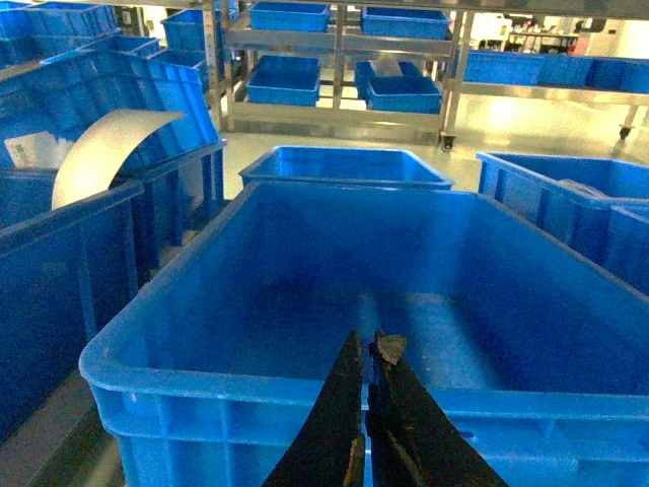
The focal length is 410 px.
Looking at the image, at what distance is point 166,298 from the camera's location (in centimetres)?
24.3

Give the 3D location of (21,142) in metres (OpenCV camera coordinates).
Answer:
(-0.428, -0.153, 0.560)

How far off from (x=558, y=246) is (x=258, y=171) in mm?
486

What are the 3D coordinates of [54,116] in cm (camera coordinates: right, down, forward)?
(-37.6, -18.6, 54.9)

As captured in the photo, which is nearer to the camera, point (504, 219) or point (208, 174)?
point (504, 219)

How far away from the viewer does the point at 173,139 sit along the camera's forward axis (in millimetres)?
684

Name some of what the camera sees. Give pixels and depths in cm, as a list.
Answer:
- curved pale sheet [106, 152]: 48.7 cm

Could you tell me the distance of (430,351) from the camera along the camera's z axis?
48.0 cm

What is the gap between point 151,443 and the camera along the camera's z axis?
18.2cm

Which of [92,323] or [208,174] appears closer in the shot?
[92,323]

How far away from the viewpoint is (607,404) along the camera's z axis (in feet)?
0.539

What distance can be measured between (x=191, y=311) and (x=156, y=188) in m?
0.390

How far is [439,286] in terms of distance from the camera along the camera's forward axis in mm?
588

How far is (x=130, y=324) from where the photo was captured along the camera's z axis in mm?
205

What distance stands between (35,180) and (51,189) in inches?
0.87

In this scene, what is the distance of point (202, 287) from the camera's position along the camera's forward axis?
1.021 feet

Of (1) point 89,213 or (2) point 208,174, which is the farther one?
(2) point 208,174

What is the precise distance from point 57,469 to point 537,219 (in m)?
0.707
